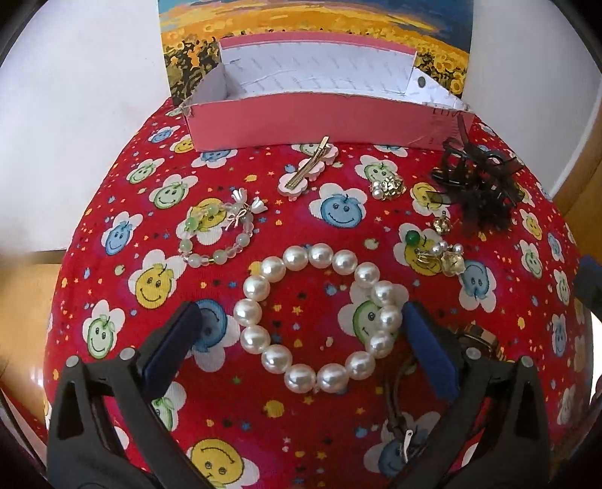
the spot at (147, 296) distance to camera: 11 centimeters
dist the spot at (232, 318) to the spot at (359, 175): 13 centimeters
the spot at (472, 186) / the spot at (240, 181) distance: 18 centimeters
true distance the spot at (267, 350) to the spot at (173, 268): 7 centimeters
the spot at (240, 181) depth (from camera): 16 centimeters
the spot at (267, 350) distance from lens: 9 centimeters
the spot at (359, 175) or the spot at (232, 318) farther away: the spot at (359, 175)
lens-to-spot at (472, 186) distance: 14 centimeters
